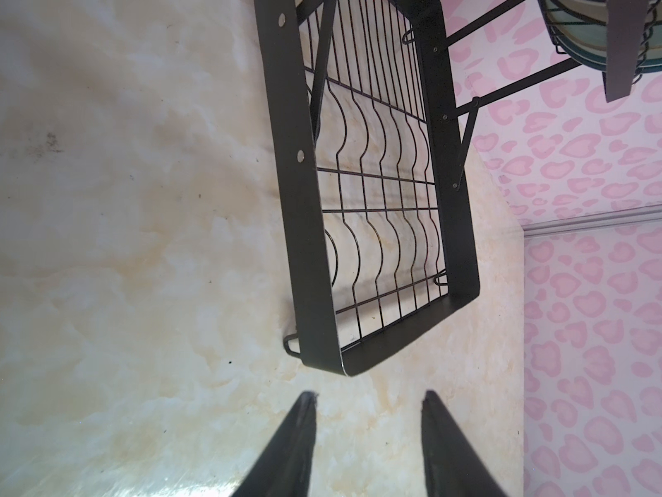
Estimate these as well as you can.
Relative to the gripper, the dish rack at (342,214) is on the left.
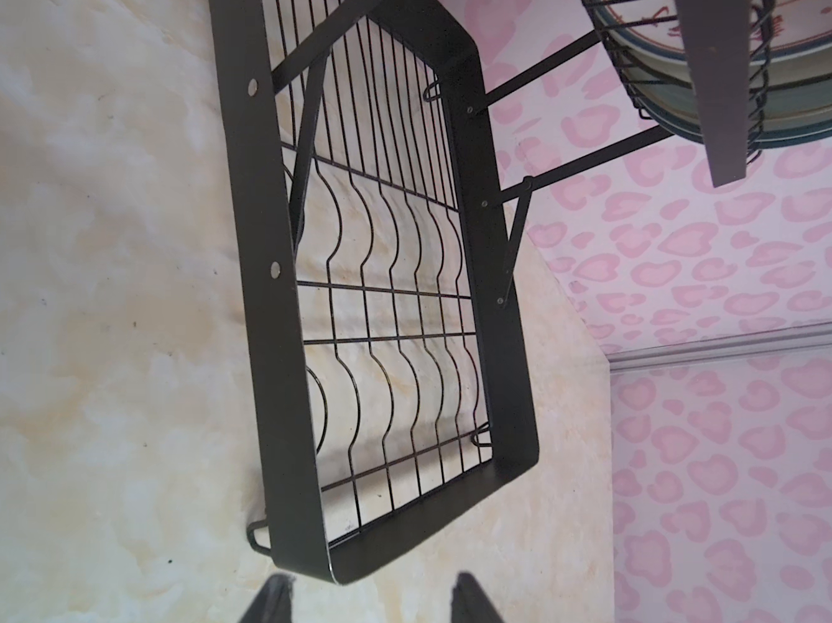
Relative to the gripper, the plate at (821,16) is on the right.
